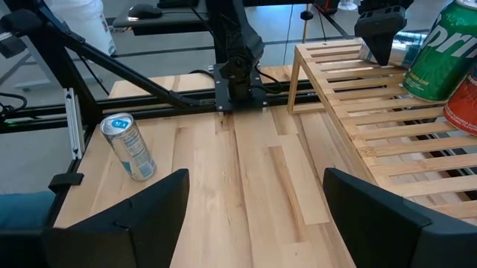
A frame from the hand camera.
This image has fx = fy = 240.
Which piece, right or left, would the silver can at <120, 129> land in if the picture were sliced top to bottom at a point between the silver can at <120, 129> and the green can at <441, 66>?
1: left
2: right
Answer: 1
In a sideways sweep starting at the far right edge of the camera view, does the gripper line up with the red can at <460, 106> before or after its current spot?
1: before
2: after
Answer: 1
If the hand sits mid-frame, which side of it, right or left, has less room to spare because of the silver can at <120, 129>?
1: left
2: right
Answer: 1
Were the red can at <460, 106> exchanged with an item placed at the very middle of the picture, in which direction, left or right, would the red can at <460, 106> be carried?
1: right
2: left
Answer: 2
